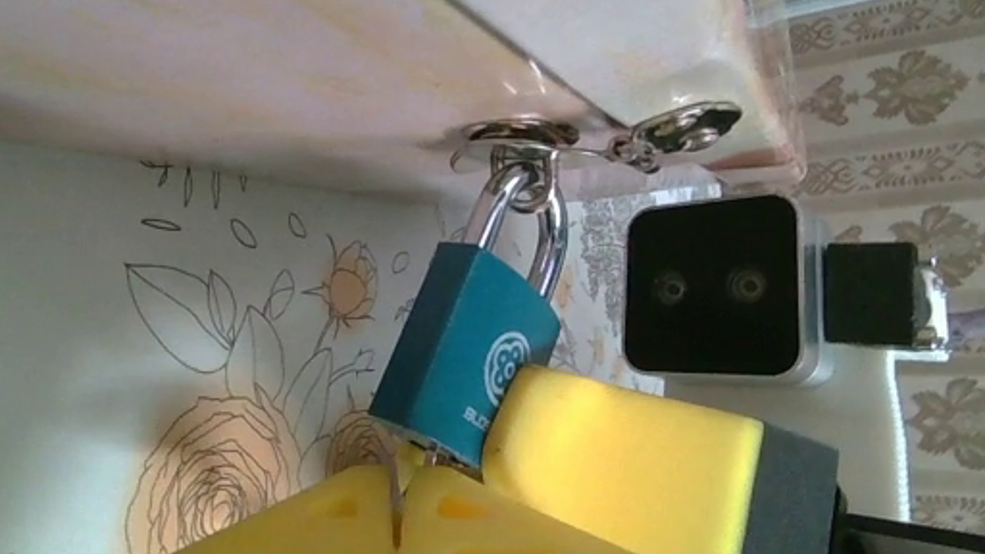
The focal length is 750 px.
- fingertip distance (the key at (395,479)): 9mm.
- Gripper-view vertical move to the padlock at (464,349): Up.
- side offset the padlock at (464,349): 8mm right.
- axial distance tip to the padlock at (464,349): 6mm.
